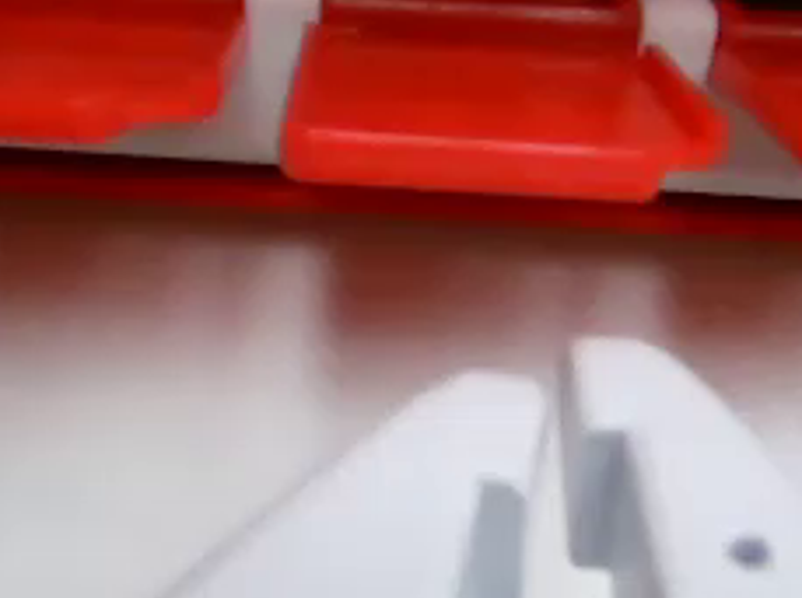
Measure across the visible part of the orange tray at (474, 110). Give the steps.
True size ≈ 2.8 cm
Edges: (293, 93), (710, 101)
Apparent size = √((710 - 293)² + (101 - 93)²) = 417 px
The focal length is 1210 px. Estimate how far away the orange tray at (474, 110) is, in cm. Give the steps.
Distance = focal length × true size / apparent size = 1210 × 2.8 / 417 = 8.1 cm
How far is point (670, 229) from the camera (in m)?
0.114
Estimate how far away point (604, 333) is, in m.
0.112
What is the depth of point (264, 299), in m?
0.111
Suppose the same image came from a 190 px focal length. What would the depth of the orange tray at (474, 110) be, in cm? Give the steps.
Distance = focal length × true size / apparent size = 190 × 2.8 / 417 = 1.3 cm
